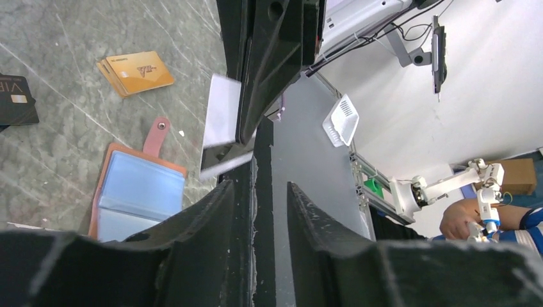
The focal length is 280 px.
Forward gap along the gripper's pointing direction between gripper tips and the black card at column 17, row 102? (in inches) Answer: about 5.1 inches
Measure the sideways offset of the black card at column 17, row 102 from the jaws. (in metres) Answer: 0.248 metres to the left
